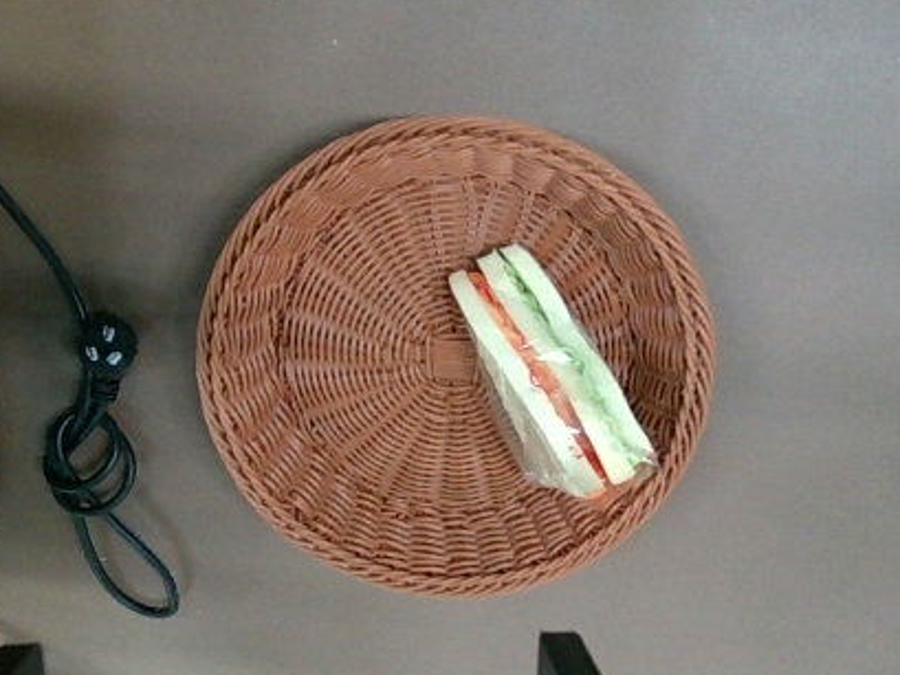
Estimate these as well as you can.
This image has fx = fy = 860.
Would the round reddish-brown wicker basket at (355,432) take up more room on the table than the sandwich at (586,447)?
=> yes
Drag the sandwich at (586,447) horizontally toward the nearest side edge of the frame. Which of its sides is at the front, left or right?
=> right
